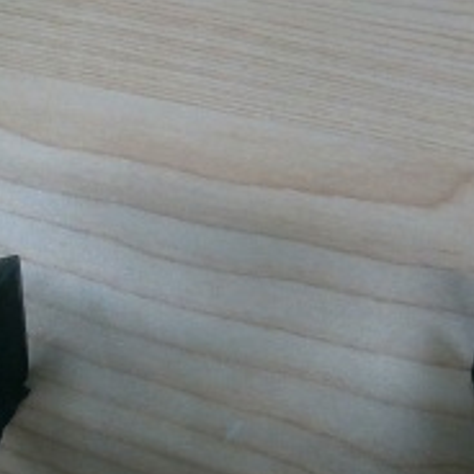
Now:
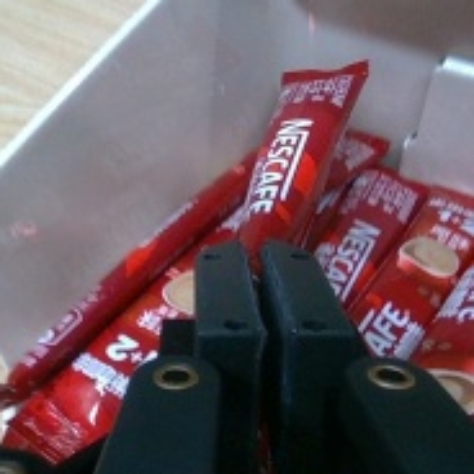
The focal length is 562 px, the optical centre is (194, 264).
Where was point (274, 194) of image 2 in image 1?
out of view
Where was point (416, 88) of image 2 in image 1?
out of view
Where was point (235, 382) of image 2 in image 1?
on the gripper
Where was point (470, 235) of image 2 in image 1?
out of view
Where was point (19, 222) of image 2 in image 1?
out of view
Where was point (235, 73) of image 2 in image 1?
out of view
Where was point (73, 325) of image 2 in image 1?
out of view
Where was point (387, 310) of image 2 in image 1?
out of view
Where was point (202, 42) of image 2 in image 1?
out of view
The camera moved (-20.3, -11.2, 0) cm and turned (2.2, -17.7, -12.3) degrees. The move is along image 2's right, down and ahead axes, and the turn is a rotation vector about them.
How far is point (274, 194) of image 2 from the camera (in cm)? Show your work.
Match in image 1: out of view, so can't triangulate
Depth ≈ 13.1 cm
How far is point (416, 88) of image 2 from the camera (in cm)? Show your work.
Match in image 1: out of view, so can't triangulate
Depth ≈ 16.8 cm
